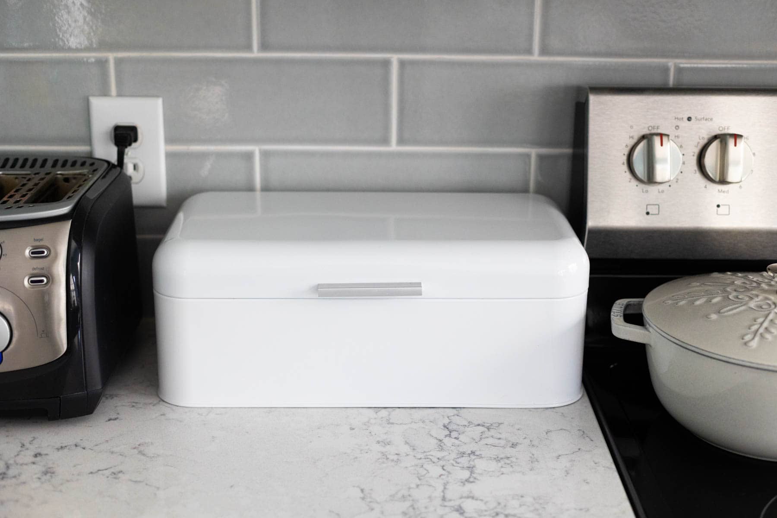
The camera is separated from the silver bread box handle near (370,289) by 1.04 meters.
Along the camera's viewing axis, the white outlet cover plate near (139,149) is 1.24 meters out.
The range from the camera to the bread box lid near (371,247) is 1.05 meters.
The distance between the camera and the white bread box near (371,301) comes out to 1.05 meters.
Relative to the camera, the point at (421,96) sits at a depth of 1.23 meters.
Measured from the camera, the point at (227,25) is 1.20 meters away.
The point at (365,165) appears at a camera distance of 1.26 meters.
